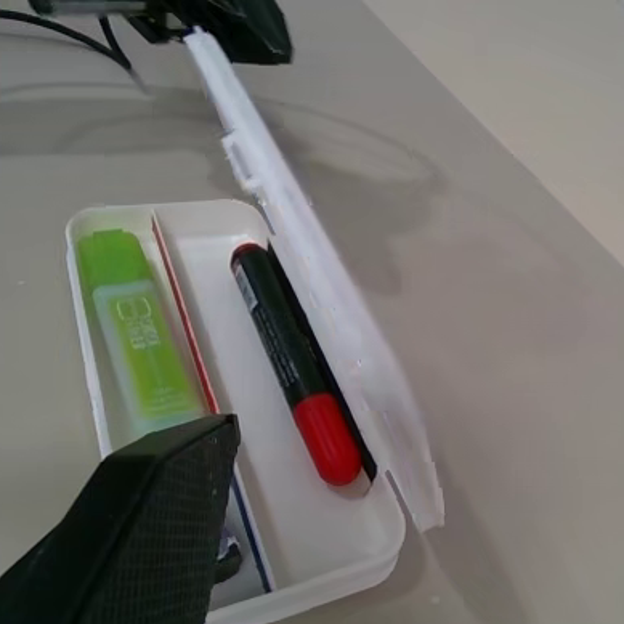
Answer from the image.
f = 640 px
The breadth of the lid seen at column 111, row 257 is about 26mm.
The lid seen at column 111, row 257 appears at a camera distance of 271mm.
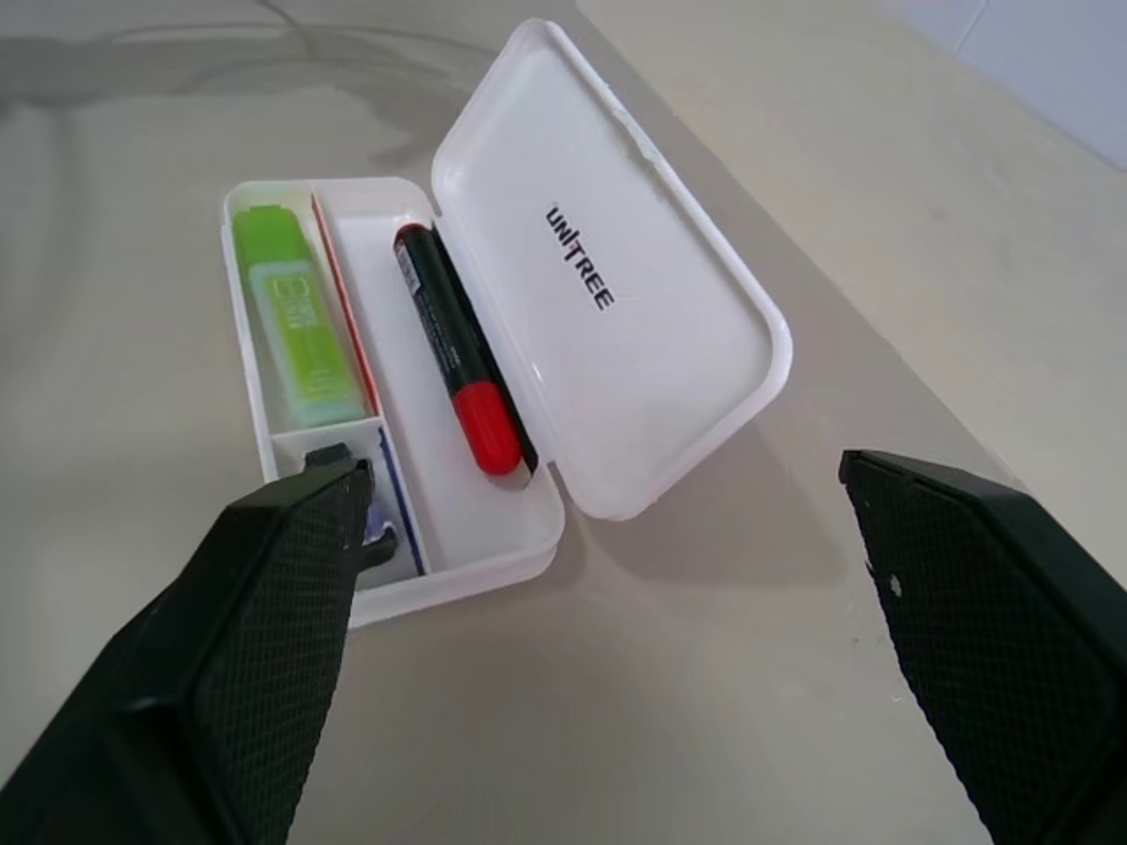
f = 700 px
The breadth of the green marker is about 24mm.
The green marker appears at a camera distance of 275mm.
